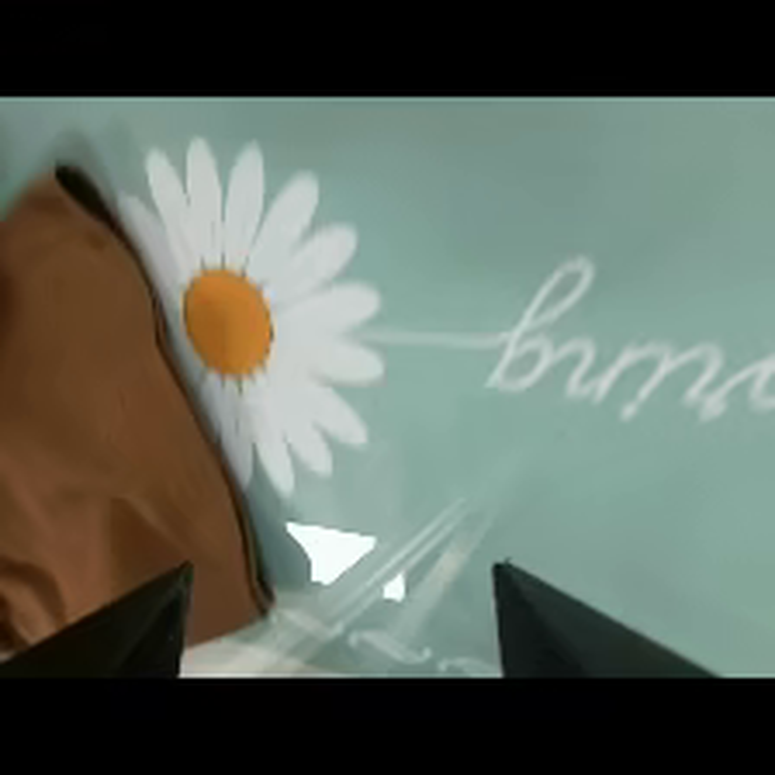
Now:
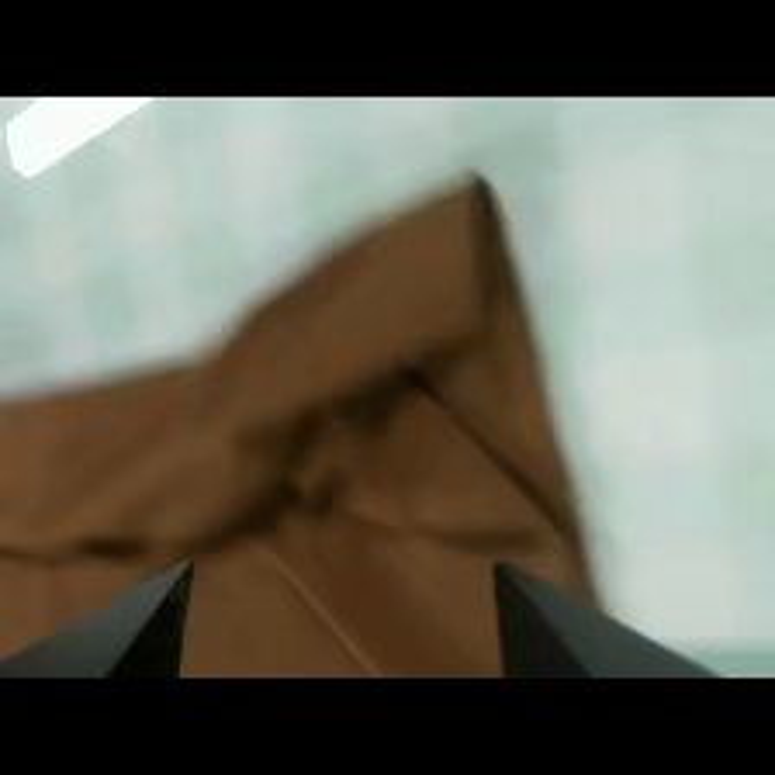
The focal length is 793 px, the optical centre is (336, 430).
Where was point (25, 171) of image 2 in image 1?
out of view
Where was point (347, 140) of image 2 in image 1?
out of view
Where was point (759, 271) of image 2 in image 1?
out of view
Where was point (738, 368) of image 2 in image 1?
out of view
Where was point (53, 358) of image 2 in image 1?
out of view
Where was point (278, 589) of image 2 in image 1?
out of view
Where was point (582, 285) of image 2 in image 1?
out of view
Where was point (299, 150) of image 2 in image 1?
out of view
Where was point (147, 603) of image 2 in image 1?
on the gripper
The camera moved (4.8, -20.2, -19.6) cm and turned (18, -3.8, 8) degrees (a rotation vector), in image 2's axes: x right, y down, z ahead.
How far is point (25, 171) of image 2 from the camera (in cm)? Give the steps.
In image 1: out of view, so can't triangulate
Depth by eye ≈ 46.6 cm
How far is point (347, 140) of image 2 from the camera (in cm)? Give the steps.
In image 1: out of view, so can't triangulate
Depth by eye ≈ 34.8 cm
